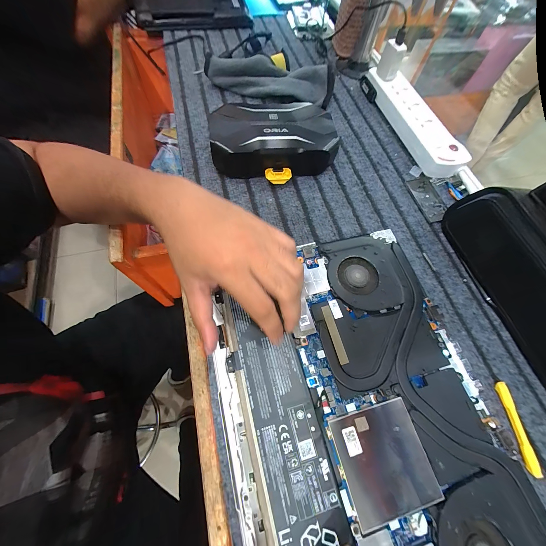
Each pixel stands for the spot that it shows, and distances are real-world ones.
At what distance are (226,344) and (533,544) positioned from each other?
300 mm

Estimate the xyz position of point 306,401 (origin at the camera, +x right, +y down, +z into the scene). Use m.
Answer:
(0.031, 0.121, 0.216)

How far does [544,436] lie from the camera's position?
23.6 centimetres

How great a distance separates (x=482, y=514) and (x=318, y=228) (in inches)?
12.28

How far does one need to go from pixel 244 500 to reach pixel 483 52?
1957 mm

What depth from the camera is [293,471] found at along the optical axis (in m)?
0.194

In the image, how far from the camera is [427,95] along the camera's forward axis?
1.290 m

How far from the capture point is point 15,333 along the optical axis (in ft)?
0.814

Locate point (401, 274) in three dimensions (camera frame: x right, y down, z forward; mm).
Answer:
(154, 1, 278)

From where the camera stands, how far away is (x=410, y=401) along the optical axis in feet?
0.726

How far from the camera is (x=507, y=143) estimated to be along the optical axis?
1302mm

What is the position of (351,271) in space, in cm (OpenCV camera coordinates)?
(9.3, -0.1, 27.3)

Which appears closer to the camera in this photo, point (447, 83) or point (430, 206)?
point (430, 206)

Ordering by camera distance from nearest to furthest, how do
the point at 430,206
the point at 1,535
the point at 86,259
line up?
the point at 1,535 → the point at 430,206 → the point at 86,259

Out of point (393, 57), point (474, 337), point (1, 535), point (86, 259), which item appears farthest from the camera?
point (86, 259)

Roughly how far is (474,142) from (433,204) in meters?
1.537

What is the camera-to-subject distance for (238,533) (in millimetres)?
193

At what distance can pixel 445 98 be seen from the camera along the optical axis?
51.87 inches

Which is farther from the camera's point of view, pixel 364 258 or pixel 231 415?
pixel 364 258

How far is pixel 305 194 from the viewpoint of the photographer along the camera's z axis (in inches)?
13.61

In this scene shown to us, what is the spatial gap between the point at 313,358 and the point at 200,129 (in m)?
0.396

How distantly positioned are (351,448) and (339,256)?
7.48 inches

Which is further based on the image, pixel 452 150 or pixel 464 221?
pixel 452 150
